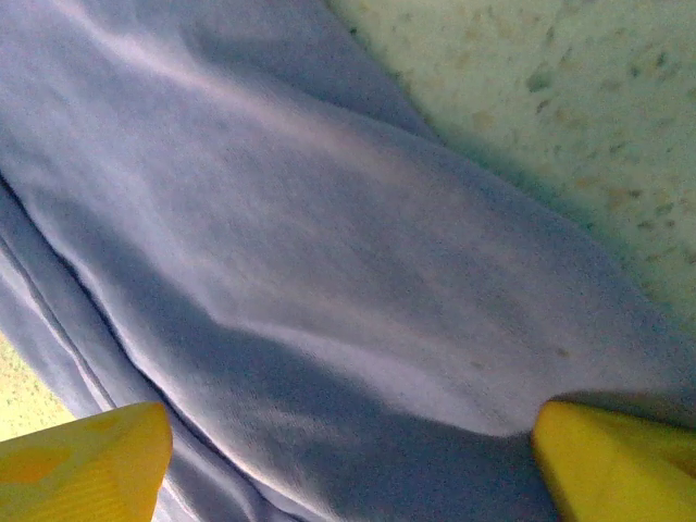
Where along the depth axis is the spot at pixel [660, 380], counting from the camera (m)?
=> around 0.075 m
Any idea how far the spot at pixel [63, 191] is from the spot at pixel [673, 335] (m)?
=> around 0.170 m
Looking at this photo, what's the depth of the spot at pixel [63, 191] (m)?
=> around 0.141 m
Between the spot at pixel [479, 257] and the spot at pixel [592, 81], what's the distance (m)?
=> around 0.036 m
